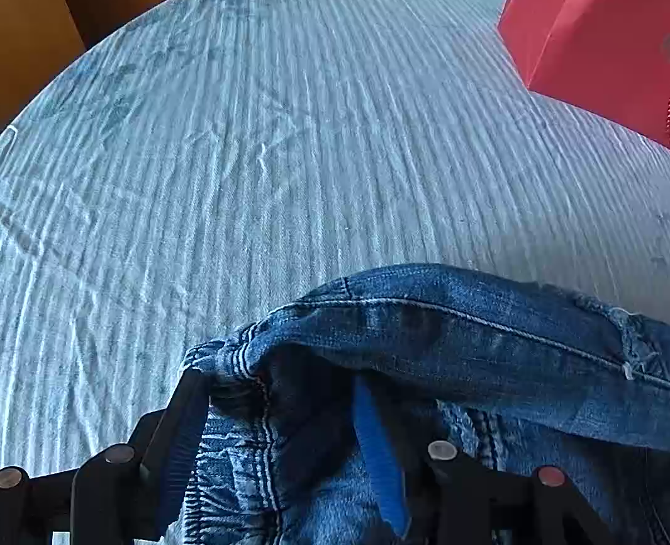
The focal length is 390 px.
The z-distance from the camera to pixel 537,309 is 11.2 cm.
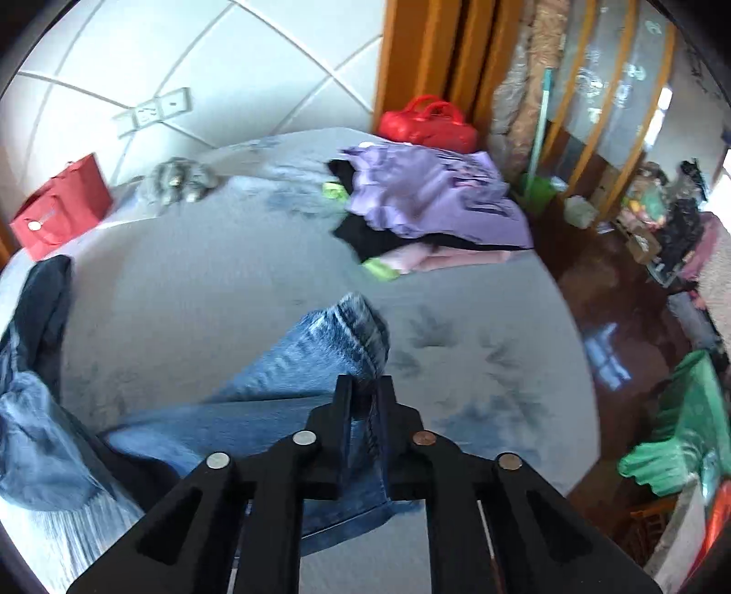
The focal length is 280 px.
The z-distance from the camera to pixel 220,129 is 59.9 cm.
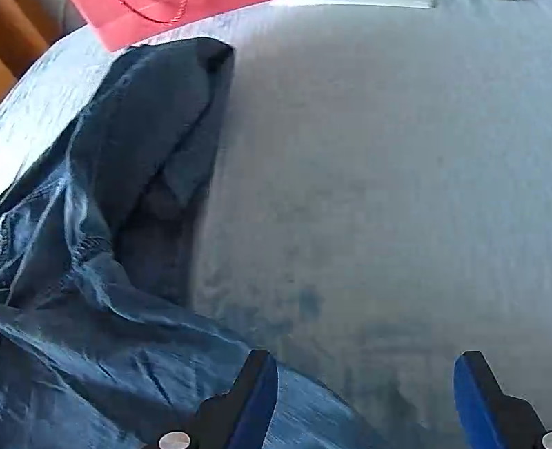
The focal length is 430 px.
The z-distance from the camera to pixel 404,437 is 16.9 cm.
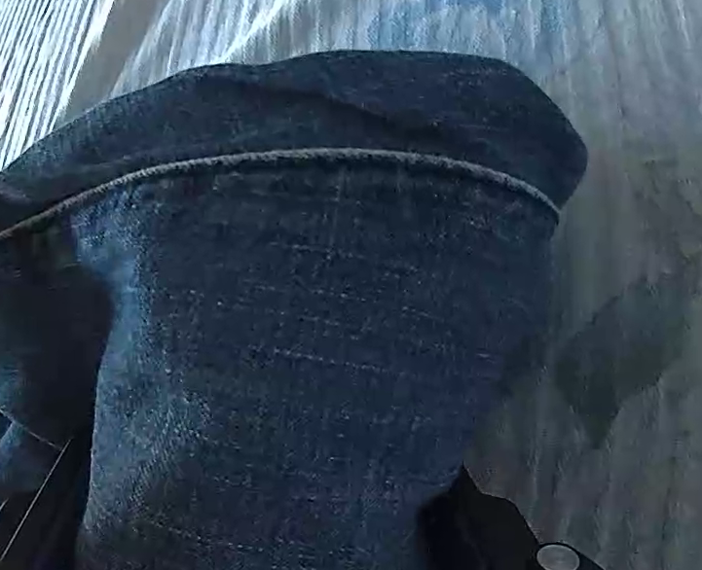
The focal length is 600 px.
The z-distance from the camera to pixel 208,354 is 7.5 cm.
